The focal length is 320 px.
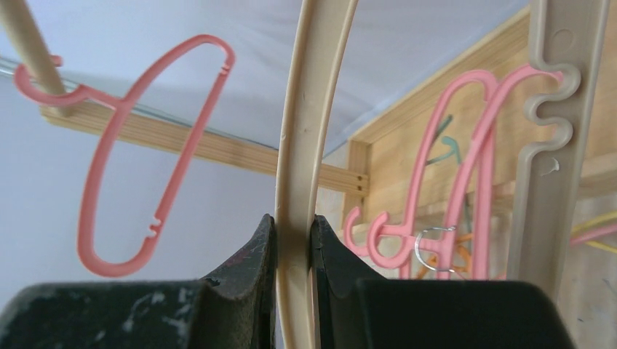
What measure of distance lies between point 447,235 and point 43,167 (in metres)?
0.911

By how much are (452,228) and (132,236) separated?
0.772 metres

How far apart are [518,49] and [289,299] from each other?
46.5 cm

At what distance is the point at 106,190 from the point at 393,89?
2.480 feet

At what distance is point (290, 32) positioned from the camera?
1.917ft

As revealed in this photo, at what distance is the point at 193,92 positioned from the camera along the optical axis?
0.815m

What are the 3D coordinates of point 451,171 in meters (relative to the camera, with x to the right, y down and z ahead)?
(0.216, -0.008, 0.473)

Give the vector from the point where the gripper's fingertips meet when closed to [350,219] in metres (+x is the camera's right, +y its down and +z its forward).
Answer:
(0.070, 0.048, 0.352)

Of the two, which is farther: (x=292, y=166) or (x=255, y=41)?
(x=255, y=41)

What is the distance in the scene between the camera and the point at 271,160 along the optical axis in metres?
0.591

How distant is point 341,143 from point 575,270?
63.6 cm

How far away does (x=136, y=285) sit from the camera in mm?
33

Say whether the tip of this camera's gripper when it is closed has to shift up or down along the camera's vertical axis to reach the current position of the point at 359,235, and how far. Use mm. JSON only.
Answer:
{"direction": "down", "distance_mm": 86}

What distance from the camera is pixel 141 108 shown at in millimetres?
888

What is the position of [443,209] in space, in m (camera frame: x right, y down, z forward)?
(0.173, 0.043, 0.404)

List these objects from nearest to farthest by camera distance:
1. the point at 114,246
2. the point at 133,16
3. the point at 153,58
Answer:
1. the point at 133,16
2. the point at 153,58
3. the point at 114,246

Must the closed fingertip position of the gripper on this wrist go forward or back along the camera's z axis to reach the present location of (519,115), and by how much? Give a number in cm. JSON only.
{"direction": "forward", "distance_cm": 24.8}

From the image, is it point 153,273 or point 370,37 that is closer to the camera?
point 370,37

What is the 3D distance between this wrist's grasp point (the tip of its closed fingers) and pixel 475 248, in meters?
0.258

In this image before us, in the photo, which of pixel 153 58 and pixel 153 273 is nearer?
pixel 153 58

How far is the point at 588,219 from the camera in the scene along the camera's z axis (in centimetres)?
29.0

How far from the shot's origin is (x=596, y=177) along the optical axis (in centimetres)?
26.9

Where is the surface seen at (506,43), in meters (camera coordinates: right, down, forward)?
(0.264, -0.178, 0.416)

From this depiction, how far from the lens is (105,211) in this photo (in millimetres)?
794

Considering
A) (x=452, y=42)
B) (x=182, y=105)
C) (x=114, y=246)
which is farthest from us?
(x=182, y=105)

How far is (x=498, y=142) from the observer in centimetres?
41.3

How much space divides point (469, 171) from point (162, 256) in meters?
0.765
